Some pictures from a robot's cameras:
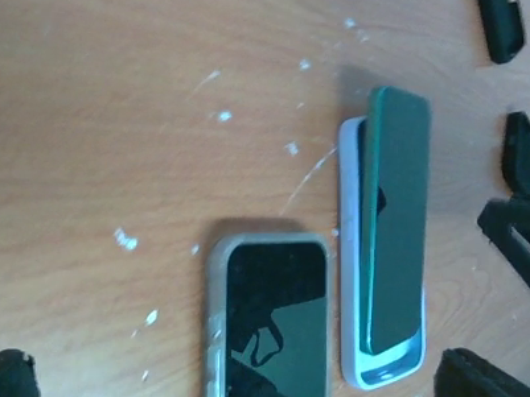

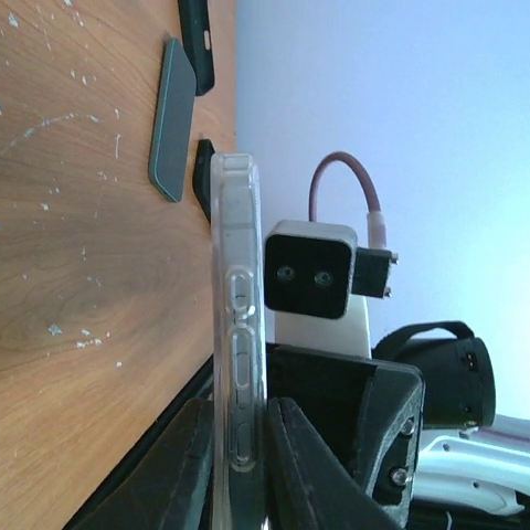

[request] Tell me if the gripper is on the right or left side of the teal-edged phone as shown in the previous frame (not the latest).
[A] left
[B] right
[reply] A
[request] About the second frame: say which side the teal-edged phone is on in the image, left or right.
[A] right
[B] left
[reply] B
